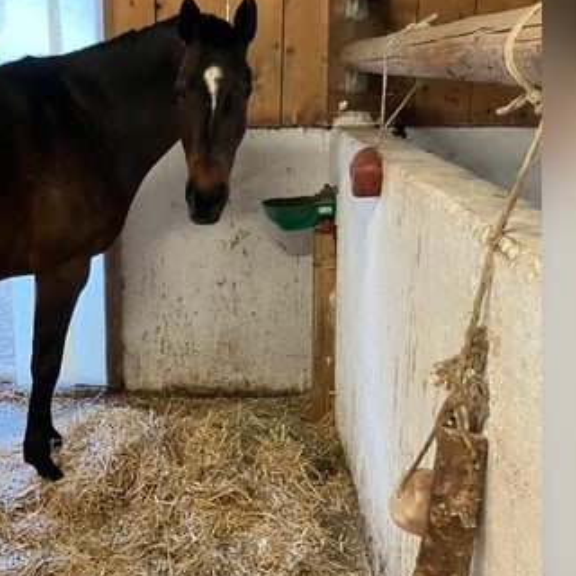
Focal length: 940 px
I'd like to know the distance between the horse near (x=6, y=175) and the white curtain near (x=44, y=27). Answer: 111 centimeters.
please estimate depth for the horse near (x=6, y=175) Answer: 381 centimeters.
